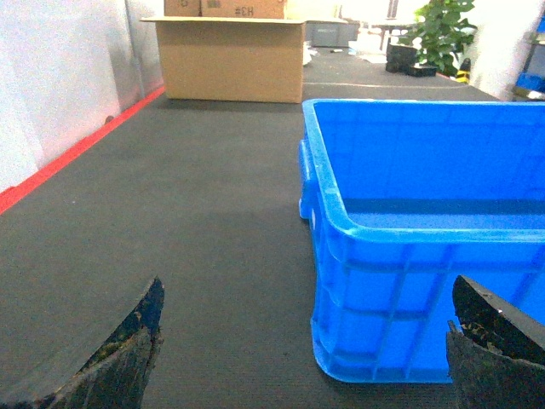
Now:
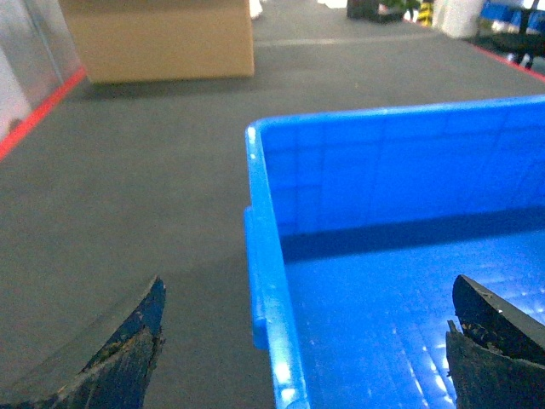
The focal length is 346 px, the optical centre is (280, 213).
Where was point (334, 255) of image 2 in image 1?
[357, 212]
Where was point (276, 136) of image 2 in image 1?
[324, 110]
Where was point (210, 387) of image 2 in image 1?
[257, 275]
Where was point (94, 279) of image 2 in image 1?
[172, 211]
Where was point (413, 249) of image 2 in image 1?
[421, 215]
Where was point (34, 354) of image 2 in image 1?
[130, 245]
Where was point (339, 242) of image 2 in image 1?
[362, 205]
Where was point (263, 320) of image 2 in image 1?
[313, 166]
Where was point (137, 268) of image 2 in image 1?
[204, 208]
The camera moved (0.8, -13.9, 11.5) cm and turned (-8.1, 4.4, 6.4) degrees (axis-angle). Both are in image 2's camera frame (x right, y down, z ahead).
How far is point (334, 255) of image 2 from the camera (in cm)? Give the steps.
Match in image 1: (357, 212)
Lens distortion: small
Corrected for the turn = (357, 212) rotated by (8.1, -4.4, -6.4) degrees = (327, 156)
Shift in y = 156 - 255 = -99 px
Pixels from centre = 156 - 213 = -57 px
Depth = (focal length · move down - pixels from centre · move ahead) / shift = (346 · (-13.9) - (-57) · 11.5) / (-99) = (-4809.4 - (-655.5)) / (-99) = -4153.9 / (-99) = 42.0 cm
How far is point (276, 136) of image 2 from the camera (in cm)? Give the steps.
Match in image 1: (324, 110)
Lens distortion: small
Corrected for the turn = (324, 110) rotated by (8.1, -4.4, -6.4) degrees = (284, 52)
Shift in y = 52 - 136 = -84 px
Pixels from centre = 52 - 213 = -161 px
Depth = (focal length · move down - pixels from centre · move ahead) / shift = (346 · (-13.9) - (-161) · 11.5) / (-84) = (-4809.4 - (-1851.5)) / (-84) = -2957.9 / (-84) = 35.2 cm
